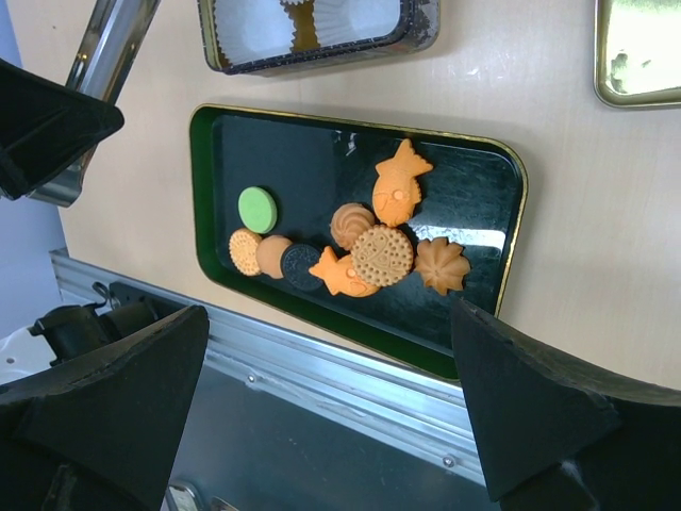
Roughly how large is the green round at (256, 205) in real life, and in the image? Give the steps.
Actual size ≈ 4.5 cm
Edges: (250, 187), (265, 232)
Size in pixels = √((265 − 250)² + (232 − 187)²) = 47 px
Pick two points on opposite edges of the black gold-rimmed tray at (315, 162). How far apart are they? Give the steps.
Actual size ≈ 18.0 cm
Edges: (333, 332), (363, 123)
Size in pixels = √((363 − 333)² + (332 − 123)²) = 211 px
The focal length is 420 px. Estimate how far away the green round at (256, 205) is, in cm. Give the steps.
Depth = focal length × actual size / size in pixels = 420 × 4.5 / 47 = 40.2 cm
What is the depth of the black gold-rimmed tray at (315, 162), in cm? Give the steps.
Depth = focal length × actual size / size in pixels = 420 × 18.0 / 211 = 35.8 cm
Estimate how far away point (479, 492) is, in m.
0.36
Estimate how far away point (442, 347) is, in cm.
34.1
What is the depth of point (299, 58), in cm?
28.8
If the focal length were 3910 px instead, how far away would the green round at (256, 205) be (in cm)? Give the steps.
Depth = focal length × actual size / size in pixels = 3910 × 4.5 / 47 = 374.4 cm
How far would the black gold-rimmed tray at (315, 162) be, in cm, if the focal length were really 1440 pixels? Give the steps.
Depth = focal length × actual size / size in pixels = 1440 × 18.0 / 211 = 122.8 cm
